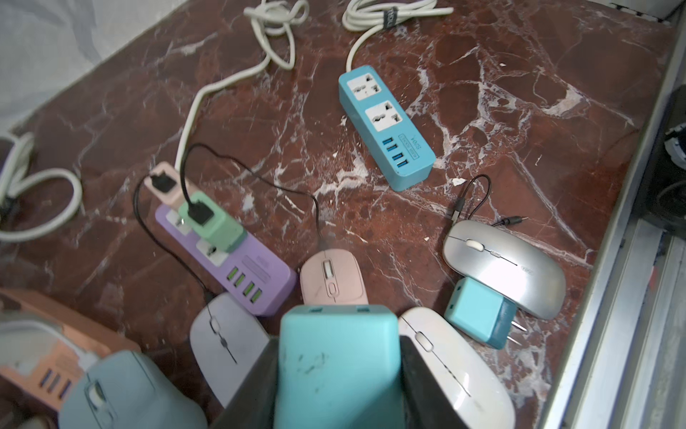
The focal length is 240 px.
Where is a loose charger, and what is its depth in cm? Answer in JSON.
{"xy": [479, 315], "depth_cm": 20.7}
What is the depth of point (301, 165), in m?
0.302
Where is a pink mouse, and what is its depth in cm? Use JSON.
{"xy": [332, 278], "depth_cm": 21.9}
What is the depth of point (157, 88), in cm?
36.4
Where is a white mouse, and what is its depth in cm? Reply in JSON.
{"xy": [456, 364], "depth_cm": 19.1}
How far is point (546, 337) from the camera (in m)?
0.221
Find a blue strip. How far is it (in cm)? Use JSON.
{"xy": [386, 126], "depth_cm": 27.9}
